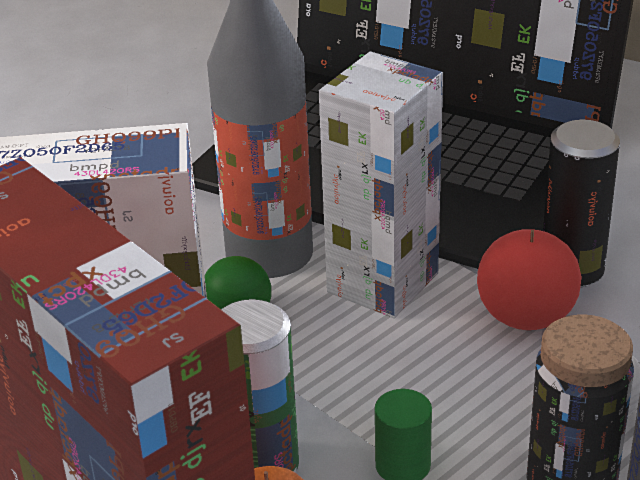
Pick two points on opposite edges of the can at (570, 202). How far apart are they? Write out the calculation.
Physical span ≈ 5.2 cm
Edges: (546, 199), (611, 207)
Apparent span = √((611 - 546)² + (207 - 199)²) = 65 px
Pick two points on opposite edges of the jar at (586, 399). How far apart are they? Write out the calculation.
Physical span ≈ 6.0 cm
Edges: (533, 395), (628, 403)
Apparent span = √((628 - 533)² + (403 - 395)²) = 95 px
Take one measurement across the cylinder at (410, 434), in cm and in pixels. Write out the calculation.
Physical span ≈ 3.8 cm
Edges: (375, 434), (431, 434)
Apparent span = 431 - 375 = 56 px
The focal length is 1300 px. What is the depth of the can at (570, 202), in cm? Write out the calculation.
Distance from the camera = focal length × physical span / apparent span = 1300 × 5.2 / 65 = 104.0 cm
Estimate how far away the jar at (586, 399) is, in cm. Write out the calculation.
Distance from the camera = focal length × physical span / apparent span = 1300 × 6.0 / 95 = 82.1 cm
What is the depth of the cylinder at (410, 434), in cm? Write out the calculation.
Distance from the camera = focal length × physical span / apparent span = 1300 × 3.8 / 56 = 88.2 cm
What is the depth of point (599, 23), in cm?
118.8
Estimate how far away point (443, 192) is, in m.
1.167
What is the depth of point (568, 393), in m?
0.808
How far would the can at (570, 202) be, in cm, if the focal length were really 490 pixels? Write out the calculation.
Distance from the camera = focal length × physical span / apparent span = 490 × 5.2 / 65 = 39.2 cm
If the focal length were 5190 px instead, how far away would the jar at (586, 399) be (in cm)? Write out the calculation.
Distance from the camera = focal length × physical span / apparent span = 5190 × 6.0 / 95 = 327.8 cm
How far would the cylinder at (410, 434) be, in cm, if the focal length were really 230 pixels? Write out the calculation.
Distance from the camera = focal length × physical span / apparent span = 230 × 3.8 / 56 = 15.6 cm
